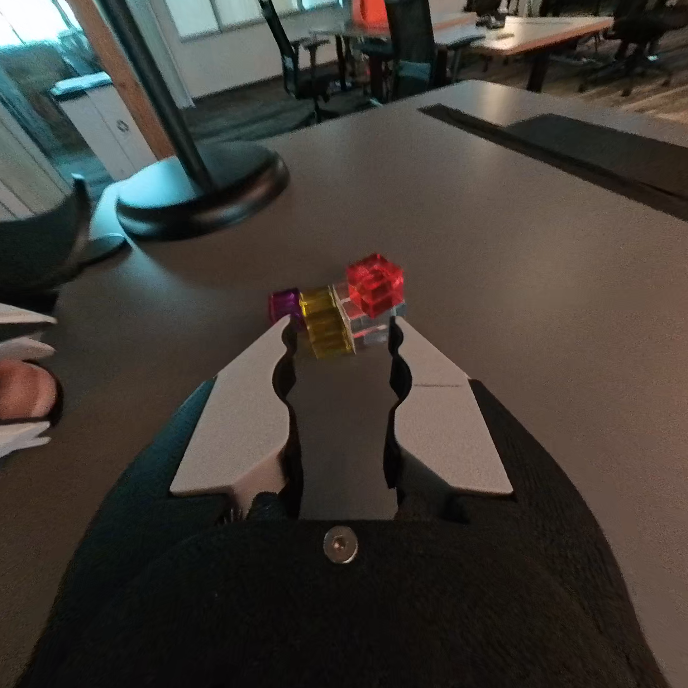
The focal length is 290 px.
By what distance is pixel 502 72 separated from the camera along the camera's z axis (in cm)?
366.9

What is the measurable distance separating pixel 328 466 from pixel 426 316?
0.421 ft

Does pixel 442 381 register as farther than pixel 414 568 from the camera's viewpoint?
Yes

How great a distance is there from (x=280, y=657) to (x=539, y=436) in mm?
163

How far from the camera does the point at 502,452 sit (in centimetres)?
7.0

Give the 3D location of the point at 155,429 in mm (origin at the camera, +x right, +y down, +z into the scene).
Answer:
(-126, 57, 193)

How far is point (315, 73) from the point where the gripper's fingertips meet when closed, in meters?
3.645

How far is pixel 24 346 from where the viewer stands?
0.451 ft

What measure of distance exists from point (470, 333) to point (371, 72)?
14.913 ft

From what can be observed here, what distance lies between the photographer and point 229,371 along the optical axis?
3.81 inches

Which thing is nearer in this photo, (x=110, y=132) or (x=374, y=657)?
(x=374, y=657)

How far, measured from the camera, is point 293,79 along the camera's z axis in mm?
2672

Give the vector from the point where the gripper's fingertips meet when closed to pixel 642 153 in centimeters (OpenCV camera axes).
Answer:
(33.4, -19.9, 16.9)

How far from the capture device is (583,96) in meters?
2.767

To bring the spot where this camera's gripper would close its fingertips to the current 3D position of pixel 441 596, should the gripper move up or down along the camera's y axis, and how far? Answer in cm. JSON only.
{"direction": "down", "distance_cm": 5.2}

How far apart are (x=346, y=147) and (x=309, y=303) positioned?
38.7 centimetres

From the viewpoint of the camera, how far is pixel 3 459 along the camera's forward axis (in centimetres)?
19.4

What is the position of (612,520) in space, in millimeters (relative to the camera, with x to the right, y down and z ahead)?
(120, 79, 129)

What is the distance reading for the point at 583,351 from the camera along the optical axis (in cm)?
18.2

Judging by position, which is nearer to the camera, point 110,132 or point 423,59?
point 423,59

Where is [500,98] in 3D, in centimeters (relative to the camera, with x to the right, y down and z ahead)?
(27.8, -43.7, 51.3)

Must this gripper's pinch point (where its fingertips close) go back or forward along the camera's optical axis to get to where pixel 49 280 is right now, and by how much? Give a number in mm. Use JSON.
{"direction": "forward", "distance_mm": 31}

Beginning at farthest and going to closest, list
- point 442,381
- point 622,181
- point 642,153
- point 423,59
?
1. point 423,59
2. point 642,153
3. point 622,181
4. point 442,381

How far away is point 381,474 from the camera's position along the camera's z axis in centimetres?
15.5

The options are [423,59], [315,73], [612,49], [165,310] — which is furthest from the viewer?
[612,49]

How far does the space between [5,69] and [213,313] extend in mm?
6863

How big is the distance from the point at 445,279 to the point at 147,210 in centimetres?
35.9
